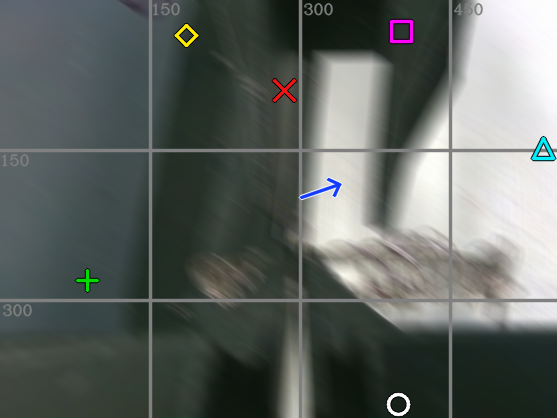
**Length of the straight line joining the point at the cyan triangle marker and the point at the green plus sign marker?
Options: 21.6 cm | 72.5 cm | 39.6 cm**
39.6 cm

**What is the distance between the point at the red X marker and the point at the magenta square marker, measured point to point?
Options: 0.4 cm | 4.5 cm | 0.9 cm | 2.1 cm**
4.5 cm

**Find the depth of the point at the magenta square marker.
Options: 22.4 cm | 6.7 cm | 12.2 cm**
12.2 cm

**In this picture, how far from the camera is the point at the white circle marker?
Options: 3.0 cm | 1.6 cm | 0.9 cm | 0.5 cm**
3.0 cm

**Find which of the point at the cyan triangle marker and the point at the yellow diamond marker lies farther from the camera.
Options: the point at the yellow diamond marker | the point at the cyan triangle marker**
the point at the yellow diamond marker

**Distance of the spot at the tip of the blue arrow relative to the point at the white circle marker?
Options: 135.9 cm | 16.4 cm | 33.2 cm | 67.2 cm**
33.2 cm

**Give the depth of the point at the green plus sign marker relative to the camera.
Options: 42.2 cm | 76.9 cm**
42.2 cm

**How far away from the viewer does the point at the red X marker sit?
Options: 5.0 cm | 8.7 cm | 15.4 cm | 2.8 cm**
15.4 cm

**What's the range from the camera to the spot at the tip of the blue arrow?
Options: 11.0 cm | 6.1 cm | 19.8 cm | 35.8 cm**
35.8 cm

